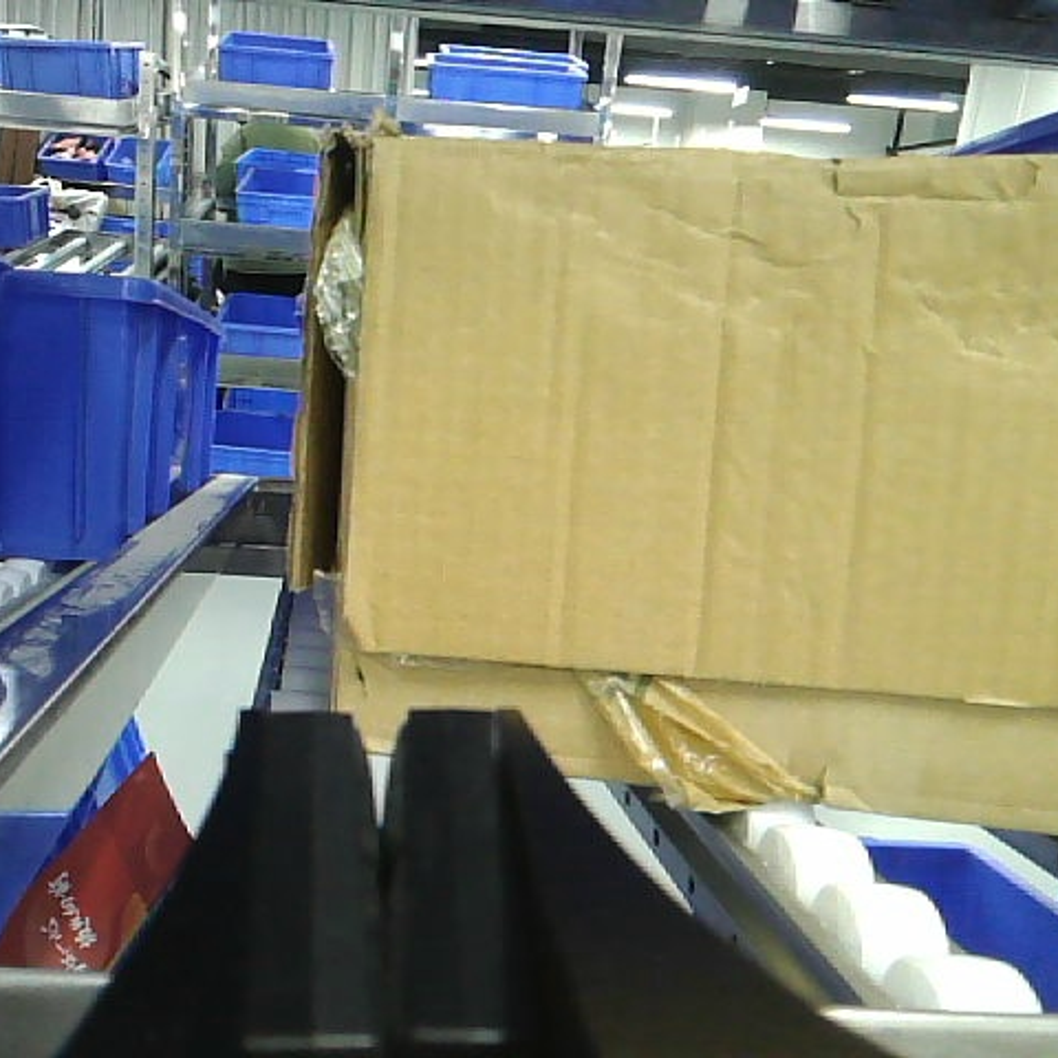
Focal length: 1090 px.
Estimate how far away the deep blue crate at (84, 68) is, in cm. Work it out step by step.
True size ≈ 31.4 cm
Edges: (4, 62), (138, 72)
Size in the image = √((138 - 4)² + (72 - 62)²) = 134 px
Depth = focal length · true size / size in the image = 1090 · 31.4 / 134 = 255.4 cm
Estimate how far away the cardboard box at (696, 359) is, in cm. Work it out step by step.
True size ≈ 15.8 cm
Edges: (687, 697), (703, 153)
Size in the image = √((703 - 687)² + (697 - 153)²) = 544 px
Depth = focal length · true size / size in the image = 1090 · 15.8 / 544 = 31.7 cm
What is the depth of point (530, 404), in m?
0.321
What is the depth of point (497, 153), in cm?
32.0
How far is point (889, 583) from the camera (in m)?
0.315
